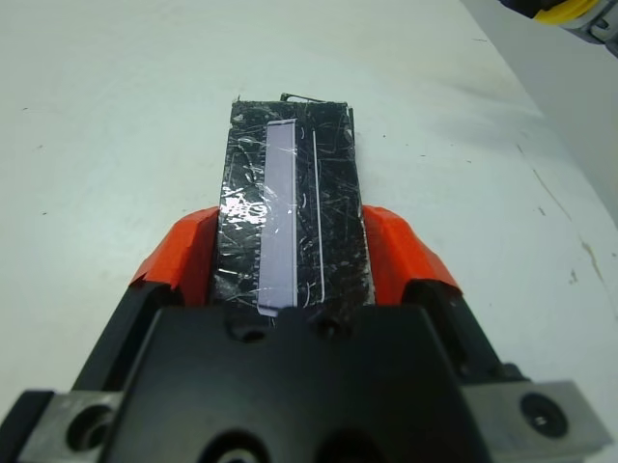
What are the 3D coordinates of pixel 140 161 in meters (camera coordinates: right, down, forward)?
(-0.088, -0.047, 0.170)

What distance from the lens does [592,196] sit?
0.226 meters

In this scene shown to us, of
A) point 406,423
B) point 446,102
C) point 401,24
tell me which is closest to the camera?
point 406,423

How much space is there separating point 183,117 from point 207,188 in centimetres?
7.0

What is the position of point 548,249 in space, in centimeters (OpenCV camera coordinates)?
(16.3, 0.4, 18.1)

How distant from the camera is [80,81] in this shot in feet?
0.669

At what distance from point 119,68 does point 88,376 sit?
0.246 m

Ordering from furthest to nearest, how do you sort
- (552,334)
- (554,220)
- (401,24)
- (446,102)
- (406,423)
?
(401,24) → (446,102) → (554,220) → (552,334) → (406,423)

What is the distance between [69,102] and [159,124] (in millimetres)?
62

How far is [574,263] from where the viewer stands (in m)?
0.177

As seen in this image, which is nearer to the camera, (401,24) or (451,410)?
(451,410)

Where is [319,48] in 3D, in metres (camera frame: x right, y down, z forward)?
(0.030, -0.203, 0.304)

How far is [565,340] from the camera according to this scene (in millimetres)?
144

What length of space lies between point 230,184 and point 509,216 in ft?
0.605

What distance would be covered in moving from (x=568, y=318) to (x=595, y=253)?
0.233 feet

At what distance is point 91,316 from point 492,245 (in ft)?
0.697

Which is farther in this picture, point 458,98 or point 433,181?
point 458,98

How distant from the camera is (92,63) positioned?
22.0cm

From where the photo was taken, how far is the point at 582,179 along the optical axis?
0.237 m

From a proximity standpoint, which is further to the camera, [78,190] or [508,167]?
[508,167]

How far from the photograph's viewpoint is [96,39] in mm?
242

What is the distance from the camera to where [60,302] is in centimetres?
11.8

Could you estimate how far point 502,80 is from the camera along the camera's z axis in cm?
32.9
